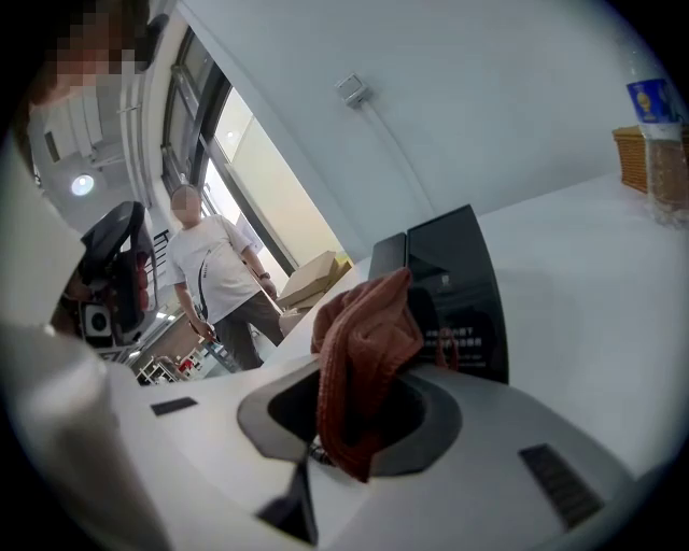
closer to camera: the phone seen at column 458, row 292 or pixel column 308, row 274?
The phone seen at column 458, row 292, by the look of it.
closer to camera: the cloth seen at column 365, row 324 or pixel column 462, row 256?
The cloth seen at column 365, row 324, by the look of it.
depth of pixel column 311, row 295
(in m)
Pixel column 311, row 295 sits about 0.586 m away.
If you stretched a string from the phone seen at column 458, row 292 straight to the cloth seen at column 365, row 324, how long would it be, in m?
About 0.068 m apart.
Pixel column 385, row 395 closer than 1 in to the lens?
No
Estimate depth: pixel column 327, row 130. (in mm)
440 mm, roughly.
